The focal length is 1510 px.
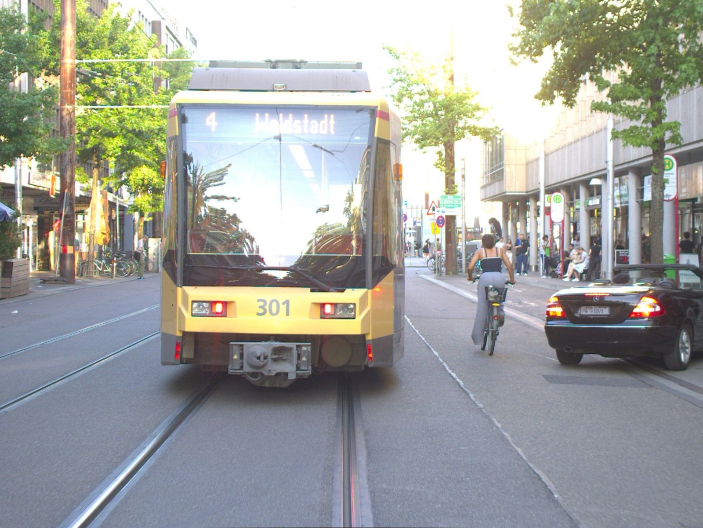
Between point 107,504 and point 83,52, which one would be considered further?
point 83,52

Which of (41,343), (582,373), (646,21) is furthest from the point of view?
(646,21)

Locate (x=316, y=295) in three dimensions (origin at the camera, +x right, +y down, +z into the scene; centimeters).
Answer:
(-32, 29, 1382)

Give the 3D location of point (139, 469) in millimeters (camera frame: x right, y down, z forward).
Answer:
(-1445, 1390, 10233)

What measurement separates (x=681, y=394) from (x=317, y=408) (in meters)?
4.75

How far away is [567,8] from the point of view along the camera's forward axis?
24.1 m

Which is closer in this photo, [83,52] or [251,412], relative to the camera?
[251,412]

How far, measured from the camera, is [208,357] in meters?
14.8

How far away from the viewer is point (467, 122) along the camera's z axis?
71.0 m

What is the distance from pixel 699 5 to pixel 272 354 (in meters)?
13.3

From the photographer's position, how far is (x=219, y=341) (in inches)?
581

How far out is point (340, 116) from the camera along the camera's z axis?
1445 centimetres

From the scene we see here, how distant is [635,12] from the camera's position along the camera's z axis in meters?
25.4

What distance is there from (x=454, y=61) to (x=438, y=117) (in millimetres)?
3107

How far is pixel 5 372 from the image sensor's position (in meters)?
17.7

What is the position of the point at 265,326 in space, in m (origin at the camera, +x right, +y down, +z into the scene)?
(-0.78, 0.56, 13.67)

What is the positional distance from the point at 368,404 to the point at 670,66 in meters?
13.6

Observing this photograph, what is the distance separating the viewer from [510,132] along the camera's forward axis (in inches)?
2807

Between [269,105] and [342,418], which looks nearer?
[342,418]

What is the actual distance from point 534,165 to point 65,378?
58.8 meters

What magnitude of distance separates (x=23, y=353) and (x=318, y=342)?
284 inches

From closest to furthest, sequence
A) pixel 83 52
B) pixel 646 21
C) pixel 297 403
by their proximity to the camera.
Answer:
1. pixel 297 403
2. pixel 646 21
3. pixel 83 52

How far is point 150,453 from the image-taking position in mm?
10824
